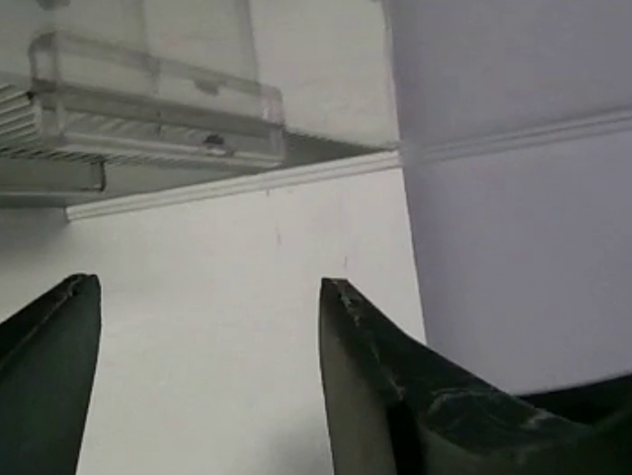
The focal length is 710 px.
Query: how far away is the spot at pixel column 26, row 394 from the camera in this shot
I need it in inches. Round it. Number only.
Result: 4
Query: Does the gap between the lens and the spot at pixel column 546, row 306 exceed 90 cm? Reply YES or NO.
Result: NO
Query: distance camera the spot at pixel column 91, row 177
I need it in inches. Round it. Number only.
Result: 7
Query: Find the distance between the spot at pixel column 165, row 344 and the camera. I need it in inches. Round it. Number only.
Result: 14
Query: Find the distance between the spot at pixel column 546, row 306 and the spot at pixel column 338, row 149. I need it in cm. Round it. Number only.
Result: 55
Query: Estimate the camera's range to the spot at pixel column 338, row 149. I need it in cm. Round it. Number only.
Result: 22
